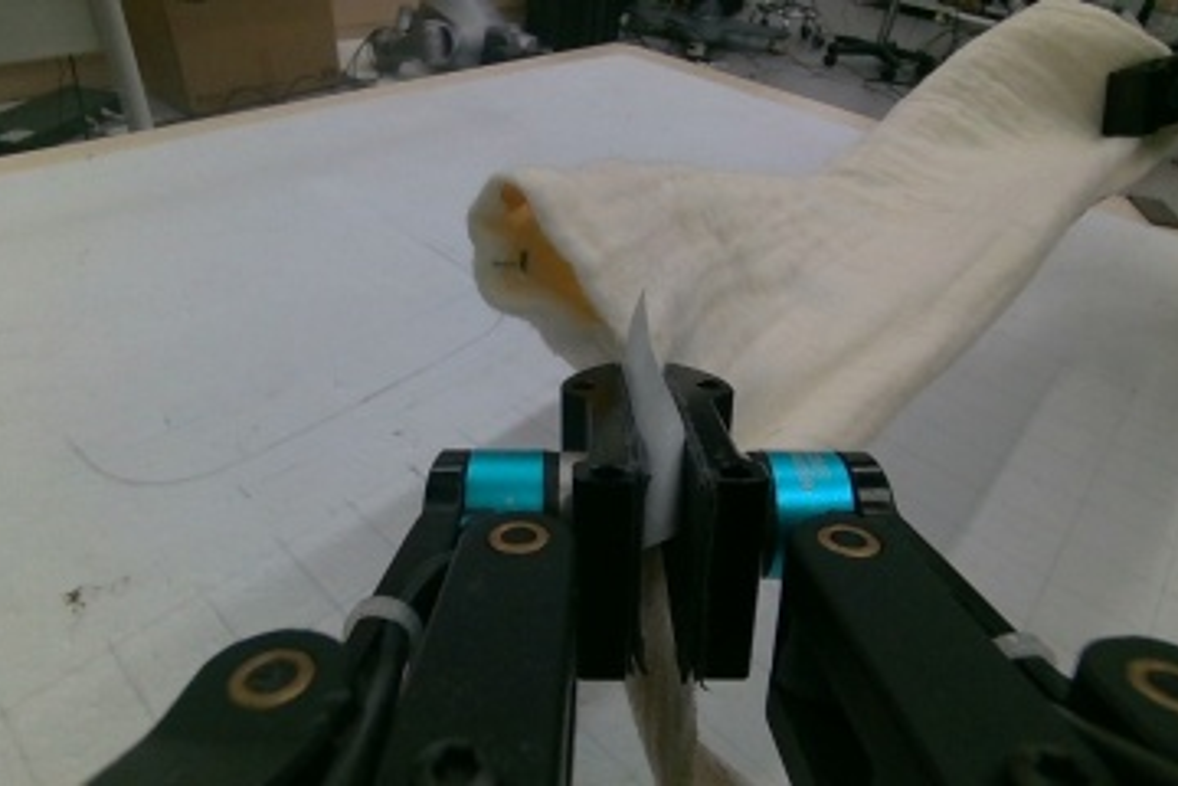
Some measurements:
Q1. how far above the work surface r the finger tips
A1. 7 cm

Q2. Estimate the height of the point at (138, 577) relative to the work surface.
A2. 0 cm

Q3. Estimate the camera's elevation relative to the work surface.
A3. 15 cm

